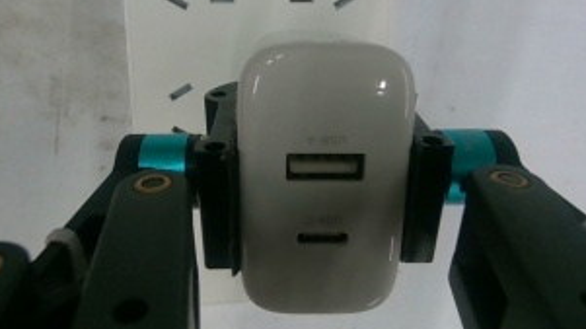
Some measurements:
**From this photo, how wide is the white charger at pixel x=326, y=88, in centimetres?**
3.4

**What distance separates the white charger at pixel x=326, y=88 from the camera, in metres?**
0.083

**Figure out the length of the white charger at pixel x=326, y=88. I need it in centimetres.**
6.0

